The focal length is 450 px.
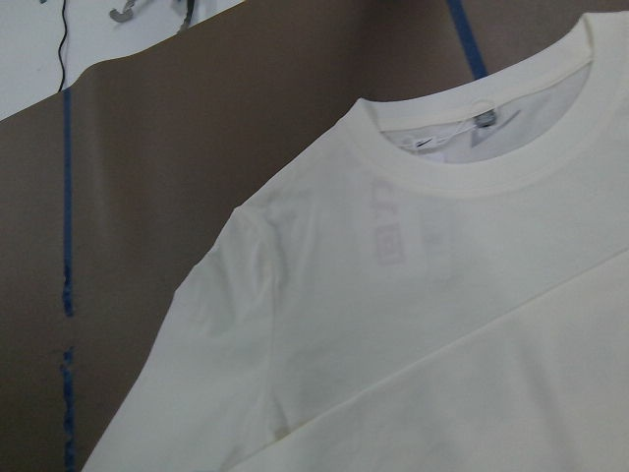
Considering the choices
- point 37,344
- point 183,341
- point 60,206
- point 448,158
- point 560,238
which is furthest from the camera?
point 60,206

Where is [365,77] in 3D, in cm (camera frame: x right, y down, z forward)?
(4.1, -12.9, 37.4)

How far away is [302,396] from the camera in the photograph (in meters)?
0.33

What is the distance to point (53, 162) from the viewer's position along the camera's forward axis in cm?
47.8

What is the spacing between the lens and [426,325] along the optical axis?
0.31 m

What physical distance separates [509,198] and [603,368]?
11.9 cm

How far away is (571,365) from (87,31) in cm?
75.0

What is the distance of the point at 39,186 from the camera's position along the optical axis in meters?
0.48

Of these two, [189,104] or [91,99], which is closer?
[189,104]

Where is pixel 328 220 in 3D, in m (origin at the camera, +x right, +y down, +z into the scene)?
(0.010, -0.011, 0.353)

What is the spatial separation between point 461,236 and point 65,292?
35.9cm

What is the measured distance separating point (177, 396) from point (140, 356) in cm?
5.1

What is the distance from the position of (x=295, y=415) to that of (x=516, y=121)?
0.26 metres

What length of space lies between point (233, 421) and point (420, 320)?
15.7 cm

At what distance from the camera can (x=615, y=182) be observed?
0.29 meters

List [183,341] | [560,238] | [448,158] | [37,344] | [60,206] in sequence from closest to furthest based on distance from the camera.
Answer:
[560,238]
[448,158]
[183,341]
[37,344]
[60,206]

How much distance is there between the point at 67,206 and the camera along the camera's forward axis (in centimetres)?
45.6

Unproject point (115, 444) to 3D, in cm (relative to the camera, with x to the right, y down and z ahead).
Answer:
(-16.2, 17.0, 36.7)

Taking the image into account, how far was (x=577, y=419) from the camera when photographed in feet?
0.87

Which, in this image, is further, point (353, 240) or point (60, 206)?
point (60, 206)

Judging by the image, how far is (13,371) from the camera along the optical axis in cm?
42.5

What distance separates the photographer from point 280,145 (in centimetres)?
38.6
